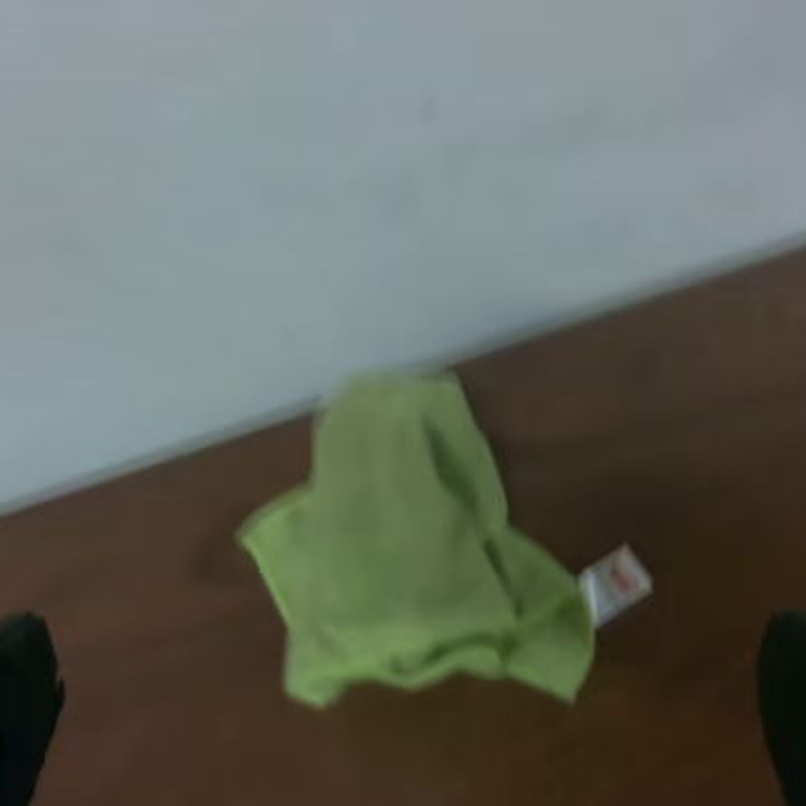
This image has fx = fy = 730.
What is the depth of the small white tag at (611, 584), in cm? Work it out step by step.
Actual size ≈ 3.1 cm
Endpoints: (587, 601), (641, 565)
Size in the image = √((641 - 587)² + (601 - 565)²) = 65 px
Distance from the camera = focal length · actual size / size in the image = 730 · 3.1 / 65 = 34.8 cm
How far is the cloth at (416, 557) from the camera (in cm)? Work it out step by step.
Actual size ≈ 14.3 cm
Endpoints: (412, 380), (420, 687)
Size in the image = √((420 - 412)² + (687 - 380)²) = 307 px
Distance from the camera = focal length · actual size / size in the image = 730 · 14.3 / 307 = 34.0 cm
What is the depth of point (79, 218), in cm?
35.7
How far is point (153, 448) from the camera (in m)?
0.467
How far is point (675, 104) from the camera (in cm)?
38.7
